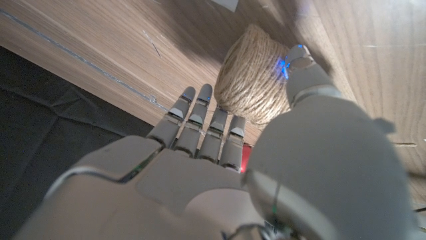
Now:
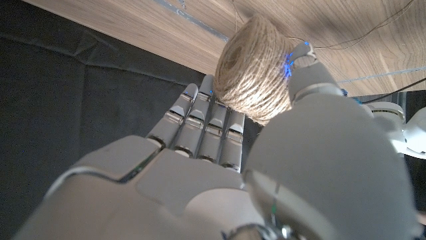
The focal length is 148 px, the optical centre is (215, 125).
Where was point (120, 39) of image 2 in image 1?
[103, 99]
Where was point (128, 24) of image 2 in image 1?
[110, 94]
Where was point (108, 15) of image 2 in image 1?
[92, 85]
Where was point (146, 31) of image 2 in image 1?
[124, 102]
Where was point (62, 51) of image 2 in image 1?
[40, 101]
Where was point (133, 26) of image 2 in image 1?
[113, 96]
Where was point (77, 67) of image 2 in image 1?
[48, 117]
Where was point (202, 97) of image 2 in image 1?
moved
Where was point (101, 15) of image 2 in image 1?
[86, 83]
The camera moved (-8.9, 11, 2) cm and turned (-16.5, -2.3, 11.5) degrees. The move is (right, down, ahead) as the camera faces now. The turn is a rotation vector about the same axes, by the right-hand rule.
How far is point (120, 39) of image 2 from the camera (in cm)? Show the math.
In image 1: (103, 99)
Lens distortion: small, but non-square pixels can throw off triangulation
Depth by eye: about 50.0 cm
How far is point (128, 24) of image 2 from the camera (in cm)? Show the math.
In image 1: (110, 94)
Lens distortion: small, but non-square pixels can throw off triangulation
Depth by eye: about 41.7 cm
